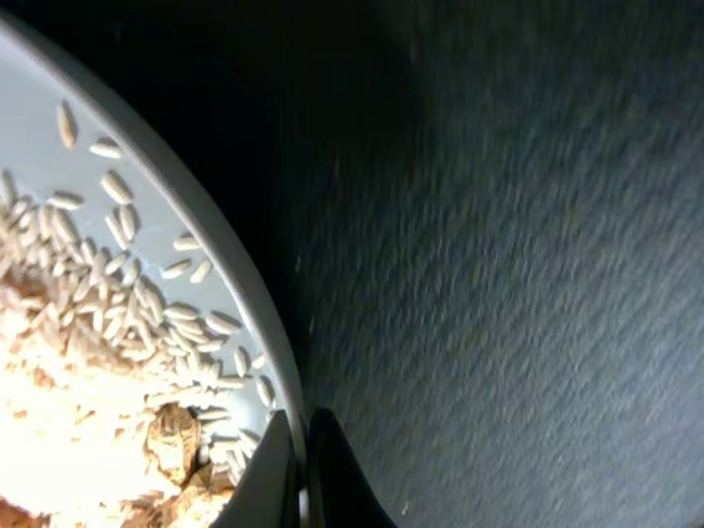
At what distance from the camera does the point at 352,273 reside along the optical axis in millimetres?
95

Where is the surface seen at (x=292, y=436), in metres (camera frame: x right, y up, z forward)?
(-0.010, -0.029, 0.080)

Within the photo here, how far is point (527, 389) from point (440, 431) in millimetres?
22

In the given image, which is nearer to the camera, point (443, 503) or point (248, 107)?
point (248, 107)

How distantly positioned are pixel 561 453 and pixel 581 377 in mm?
22

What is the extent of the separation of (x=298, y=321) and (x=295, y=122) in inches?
1.67

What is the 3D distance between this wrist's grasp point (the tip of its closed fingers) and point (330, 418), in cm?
1.2

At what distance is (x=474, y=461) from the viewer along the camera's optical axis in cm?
11.4

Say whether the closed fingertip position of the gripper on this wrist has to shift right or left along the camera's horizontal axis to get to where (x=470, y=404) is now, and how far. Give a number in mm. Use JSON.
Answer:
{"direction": "right", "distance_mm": 35}

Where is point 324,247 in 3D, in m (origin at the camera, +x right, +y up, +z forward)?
(-0.006, 0.003, 0.093)

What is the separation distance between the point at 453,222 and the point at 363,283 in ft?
0.07

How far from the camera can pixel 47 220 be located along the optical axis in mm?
95

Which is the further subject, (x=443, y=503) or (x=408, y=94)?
(x=443, y=503)

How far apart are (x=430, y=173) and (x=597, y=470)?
78 millimetres

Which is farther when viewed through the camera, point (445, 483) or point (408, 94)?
point (445, 483)

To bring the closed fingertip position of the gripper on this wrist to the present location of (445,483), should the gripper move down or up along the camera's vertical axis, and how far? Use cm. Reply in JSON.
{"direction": "down", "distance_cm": 2.0}

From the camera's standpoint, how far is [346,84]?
3.09 inches

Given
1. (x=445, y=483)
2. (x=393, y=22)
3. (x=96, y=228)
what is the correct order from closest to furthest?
(x=393, y=22) < (x=96, y=228) < (x=445, y=483)

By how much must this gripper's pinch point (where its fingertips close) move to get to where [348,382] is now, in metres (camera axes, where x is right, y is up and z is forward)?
(0.009, 0.007, 0.014)

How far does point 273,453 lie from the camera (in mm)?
72

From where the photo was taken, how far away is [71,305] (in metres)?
0.10

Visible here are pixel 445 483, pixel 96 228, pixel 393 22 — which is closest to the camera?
pixel 393 22

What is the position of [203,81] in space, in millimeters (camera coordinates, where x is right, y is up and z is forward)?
(-26, 32, 81)

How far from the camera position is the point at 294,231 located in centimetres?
9.3

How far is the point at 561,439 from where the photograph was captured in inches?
4.22

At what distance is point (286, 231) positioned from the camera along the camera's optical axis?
0.305ft

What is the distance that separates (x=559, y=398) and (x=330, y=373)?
0.158ft
